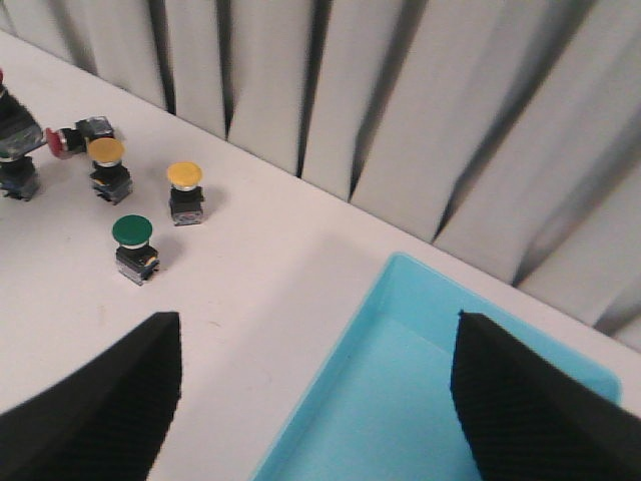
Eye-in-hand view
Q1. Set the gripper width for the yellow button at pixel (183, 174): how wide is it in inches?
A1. 1.5 in

